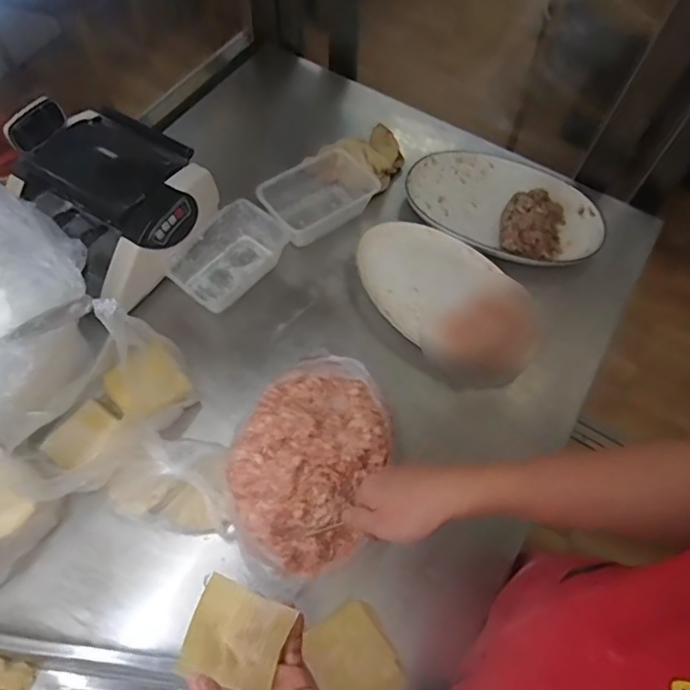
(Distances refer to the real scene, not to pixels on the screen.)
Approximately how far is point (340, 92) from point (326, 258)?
43.9cm

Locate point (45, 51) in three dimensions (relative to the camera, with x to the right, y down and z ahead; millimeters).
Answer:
(-1043, -1019, 1915)

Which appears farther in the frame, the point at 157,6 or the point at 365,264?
the point at 157,6

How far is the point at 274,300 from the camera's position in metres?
0.80

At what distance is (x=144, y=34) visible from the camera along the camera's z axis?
2.12 m

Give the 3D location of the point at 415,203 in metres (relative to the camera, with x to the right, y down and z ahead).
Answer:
(0.112, -0.224, 0.872)

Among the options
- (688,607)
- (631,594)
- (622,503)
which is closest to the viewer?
(688,607)

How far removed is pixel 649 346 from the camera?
1.67 meters

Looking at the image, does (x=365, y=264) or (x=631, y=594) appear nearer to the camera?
(x=631, y=594)

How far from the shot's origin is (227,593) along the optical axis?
462 mm

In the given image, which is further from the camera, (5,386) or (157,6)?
(157,6)

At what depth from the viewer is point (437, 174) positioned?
907mm

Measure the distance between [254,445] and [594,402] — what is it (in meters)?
1.32

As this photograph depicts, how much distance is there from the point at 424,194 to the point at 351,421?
1.424 ft

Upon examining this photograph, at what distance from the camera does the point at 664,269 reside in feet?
5.91

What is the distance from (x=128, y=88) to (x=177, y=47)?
258 millimetres

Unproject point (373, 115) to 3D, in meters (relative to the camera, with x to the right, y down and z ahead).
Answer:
(0.053, -0.424, 1.017)

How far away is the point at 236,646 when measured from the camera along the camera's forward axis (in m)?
0.46

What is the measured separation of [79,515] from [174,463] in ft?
0.43

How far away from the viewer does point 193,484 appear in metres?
0.63

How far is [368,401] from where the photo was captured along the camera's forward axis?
651mm

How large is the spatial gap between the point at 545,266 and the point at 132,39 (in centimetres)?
200.1

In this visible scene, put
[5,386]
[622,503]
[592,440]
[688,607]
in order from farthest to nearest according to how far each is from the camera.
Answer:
[592,440] → [5,386] → [622,503] → [688,607]
